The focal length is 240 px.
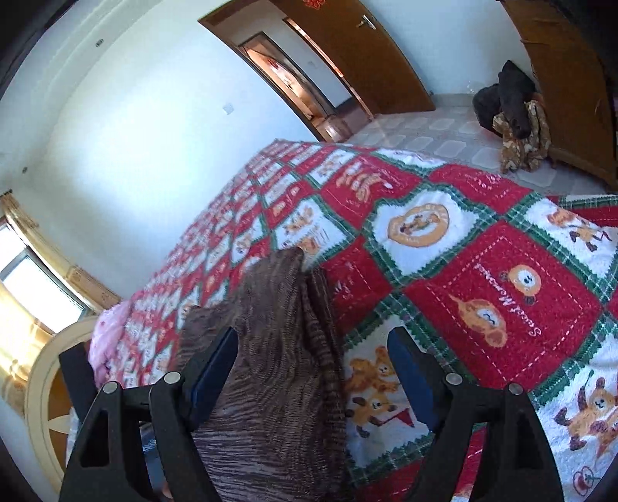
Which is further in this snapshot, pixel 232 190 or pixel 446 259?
pixel 232 190

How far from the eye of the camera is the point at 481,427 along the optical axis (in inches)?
2.72

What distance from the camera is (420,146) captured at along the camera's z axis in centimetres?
137.4

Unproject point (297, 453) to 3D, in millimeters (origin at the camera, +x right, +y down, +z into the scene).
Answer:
(-7, 98, 96)

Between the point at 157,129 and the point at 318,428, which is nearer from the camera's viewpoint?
the point at 318,428

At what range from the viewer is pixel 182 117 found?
5.376 feet

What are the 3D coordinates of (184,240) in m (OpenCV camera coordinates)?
(-0.645, -0.128, 1.079)

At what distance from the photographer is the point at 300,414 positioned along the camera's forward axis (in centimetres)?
11.4

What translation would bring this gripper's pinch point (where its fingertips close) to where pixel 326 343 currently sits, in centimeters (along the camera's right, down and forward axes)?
(0.8, 1.2, 1.4)

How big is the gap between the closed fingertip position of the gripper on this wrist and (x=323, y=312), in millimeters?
36

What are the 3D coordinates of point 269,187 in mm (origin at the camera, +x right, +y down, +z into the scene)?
(-100, -190, 545)

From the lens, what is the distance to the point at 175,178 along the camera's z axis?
187.8cm

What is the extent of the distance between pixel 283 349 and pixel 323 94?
4304 millimetres

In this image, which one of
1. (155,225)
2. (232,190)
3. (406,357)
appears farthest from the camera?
(155,225)

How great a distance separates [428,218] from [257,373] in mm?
173

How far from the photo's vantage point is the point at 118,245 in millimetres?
1836

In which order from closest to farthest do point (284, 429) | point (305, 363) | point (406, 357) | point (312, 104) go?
point (406, 357), point (284, 429), point (305, 363), point (312, 104)

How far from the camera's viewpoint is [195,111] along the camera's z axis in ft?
5.46

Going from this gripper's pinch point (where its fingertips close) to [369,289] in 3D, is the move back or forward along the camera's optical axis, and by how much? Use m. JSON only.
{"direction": "forward", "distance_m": 0.036}

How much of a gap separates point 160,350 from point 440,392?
535mm

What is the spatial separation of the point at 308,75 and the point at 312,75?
0.08 m

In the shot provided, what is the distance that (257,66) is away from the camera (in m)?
1.65

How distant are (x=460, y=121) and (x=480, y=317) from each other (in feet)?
5.89

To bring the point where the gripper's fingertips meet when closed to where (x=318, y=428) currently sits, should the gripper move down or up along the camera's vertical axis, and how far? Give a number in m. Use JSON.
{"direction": "down", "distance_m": 0.048}

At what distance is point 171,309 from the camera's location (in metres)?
0.52

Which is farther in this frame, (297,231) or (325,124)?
(325,124)

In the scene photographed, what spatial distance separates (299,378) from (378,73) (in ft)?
8.17
